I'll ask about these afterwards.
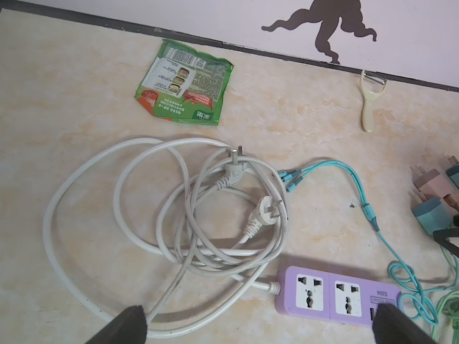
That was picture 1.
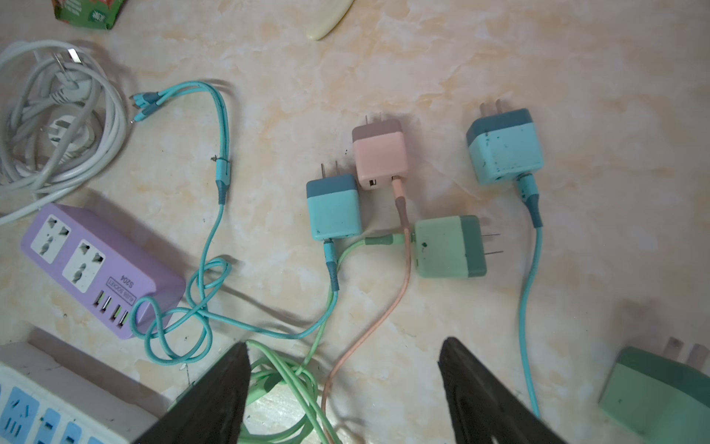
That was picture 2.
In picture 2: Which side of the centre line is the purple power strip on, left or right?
left
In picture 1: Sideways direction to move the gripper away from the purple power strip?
left
